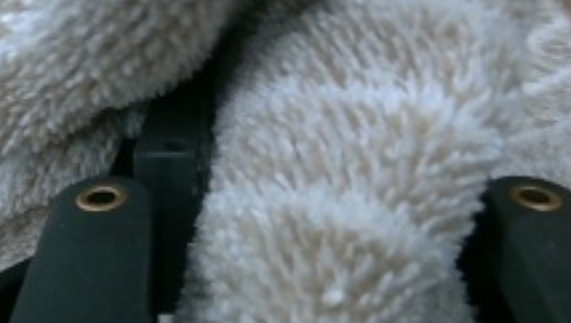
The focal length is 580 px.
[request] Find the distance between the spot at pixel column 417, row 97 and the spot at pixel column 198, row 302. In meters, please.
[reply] It's about 0.035 m.
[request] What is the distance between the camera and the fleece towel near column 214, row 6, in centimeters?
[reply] It's 7.9 cm away.
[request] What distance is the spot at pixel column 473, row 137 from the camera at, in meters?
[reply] 0.071 m, roughly.
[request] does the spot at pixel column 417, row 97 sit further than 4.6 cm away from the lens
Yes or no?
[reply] Yes
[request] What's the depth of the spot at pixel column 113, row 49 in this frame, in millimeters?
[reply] I'd say 76 mm.
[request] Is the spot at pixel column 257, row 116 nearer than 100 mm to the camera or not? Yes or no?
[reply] Yes
